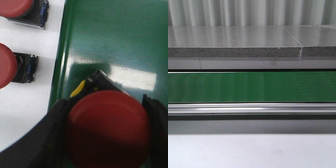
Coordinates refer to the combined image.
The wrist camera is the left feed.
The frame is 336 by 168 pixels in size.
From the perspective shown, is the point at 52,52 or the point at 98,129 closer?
the point at 98,129

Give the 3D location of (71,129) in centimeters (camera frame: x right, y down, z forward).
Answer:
(-0.5, 1.9, 10.5)

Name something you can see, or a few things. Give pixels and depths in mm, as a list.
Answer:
- red button (108,134): 102 mm
- green belt (167,63): 187 mm

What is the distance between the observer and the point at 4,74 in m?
0.187

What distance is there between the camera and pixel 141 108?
10.7 centimetres

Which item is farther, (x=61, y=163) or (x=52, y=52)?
(x=52, y=52)

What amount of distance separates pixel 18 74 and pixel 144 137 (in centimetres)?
15.1

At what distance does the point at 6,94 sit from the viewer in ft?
0.865

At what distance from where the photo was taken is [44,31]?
26.0 cm

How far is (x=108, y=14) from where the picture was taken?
18.7 centimetres

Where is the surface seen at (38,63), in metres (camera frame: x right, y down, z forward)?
(-0.049, -0.023, 0.261)

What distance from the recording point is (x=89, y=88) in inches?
5.67

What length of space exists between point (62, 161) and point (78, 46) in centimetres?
10.6

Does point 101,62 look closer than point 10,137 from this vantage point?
Yes

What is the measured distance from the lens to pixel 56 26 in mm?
259

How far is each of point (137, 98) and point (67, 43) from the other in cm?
7.3

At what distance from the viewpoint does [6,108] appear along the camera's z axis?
26.4cm

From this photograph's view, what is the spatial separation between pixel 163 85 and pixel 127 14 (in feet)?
0.217
